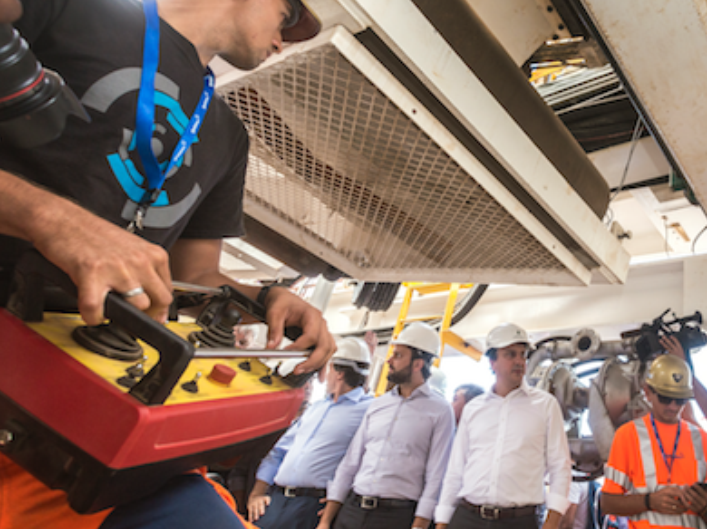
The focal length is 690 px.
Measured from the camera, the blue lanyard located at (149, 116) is 104.2 cm away.
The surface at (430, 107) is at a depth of 142.4 cm.
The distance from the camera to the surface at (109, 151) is 102.4 cm.
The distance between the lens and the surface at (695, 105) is 173.9 cm.
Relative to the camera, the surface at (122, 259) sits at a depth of 85.9 cm.
